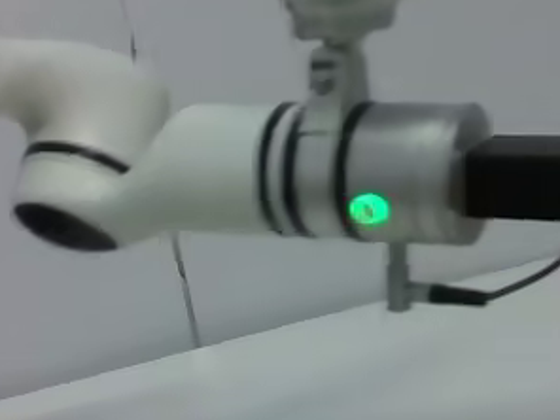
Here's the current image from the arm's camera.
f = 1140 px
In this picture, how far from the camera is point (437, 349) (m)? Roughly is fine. 0.76
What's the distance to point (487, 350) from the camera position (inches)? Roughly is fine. 29
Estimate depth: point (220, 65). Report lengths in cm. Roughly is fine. 87
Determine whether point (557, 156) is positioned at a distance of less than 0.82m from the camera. Yes
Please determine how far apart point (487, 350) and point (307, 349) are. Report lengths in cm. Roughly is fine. 14
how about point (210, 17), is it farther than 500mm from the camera Yes
